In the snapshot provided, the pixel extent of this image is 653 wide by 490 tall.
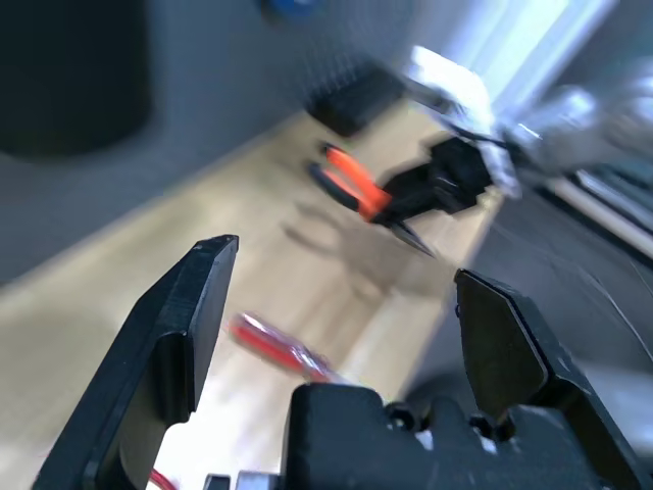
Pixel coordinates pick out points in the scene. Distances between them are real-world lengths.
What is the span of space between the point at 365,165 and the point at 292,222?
16.2 cm

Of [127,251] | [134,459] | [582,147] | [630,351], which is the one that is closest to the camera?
[134,459]

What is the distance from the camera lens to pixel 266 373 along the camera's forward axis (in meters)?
0.321

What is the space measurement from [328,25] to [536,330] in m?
0.455

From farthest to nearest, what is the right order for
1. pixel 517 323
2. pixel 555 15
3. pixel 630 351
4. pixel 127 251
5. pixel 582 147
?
1. pixel 630 351
2. pixel 555 15
3. pixel 127 251
4. pixel 582 147
5. pixel 517 323

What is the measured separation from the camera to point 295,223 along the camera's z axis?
0.432m

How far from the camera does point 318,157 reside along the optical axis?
516 mm

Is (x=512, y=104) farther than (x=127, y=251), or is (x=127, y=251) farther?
(x=512, y=104)

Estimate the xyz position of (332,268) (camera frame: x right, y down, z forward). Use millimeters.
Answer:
(7, 23, 408)

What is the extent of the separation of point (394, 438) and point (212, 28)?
33.3 centimetres

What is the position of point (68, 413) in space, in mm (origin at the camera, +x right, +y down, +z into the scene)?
(-167, 110, 262)

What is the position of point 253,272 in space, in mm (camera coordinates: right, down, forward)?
(-67, 24, 378)

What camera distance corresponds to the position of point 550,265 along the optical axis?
157.7cm

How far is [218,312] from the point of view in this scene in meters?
0.107

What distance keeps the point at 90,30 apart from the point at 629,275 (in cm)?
209.4

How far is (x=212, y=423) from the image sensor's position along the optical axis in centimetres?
28.6

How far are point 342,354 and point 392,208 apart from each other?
5.53 inches

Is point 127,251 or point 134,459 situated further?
point 127,251

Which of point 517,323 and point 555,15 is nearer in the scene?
point 517,323

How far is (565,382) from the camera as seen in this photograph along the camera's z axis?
79 mm

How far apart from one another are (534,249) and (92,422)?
1.780 metres

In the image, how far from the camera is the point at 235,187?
1.438 ft

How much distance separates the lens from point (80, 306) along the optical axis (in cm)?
30.8
